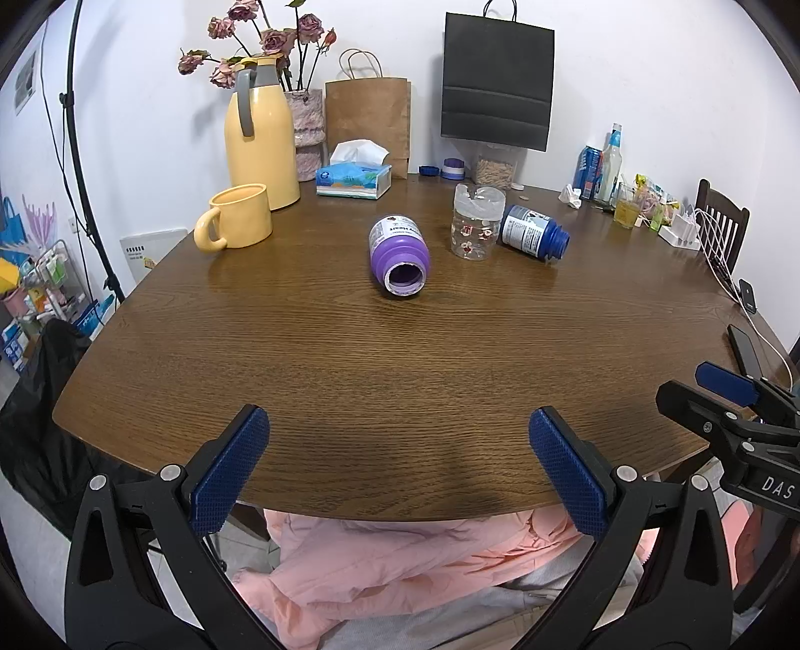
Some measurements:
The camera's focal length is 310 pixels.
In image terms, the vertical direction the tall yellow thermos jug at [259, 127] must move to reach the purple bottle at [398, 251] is down.
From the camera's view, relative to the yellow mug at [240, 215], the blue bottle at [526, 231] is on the right.
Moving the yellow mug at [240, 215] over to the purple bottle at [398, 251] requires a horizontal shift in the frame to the right.
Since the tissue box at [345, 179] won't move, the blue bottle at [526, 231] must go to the left in the image to meet it.
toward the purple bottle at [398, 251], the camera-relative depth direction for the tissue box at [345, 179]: closer
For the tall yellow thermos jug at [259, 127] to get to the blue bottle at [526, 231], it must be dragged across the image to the right.
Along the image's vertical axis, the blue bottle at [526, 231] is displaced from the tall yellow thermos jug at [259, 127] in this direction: down.
